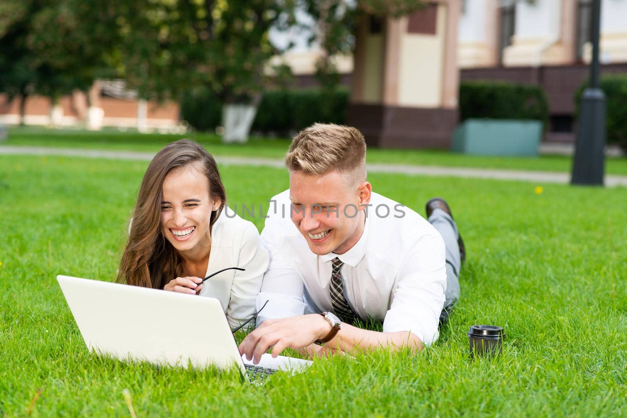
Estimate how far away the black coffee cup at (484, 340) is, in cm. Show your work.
Opposite edges: (467, 335), (505, 335)
Actual size ~ 15.4 cm
Size in pixels = 505 - 467 = 38 px
Focal length ~ 740 px
Depth = focal length * actual size / size in pixels = 740 * 15.4 / 38 = 299.9 cm
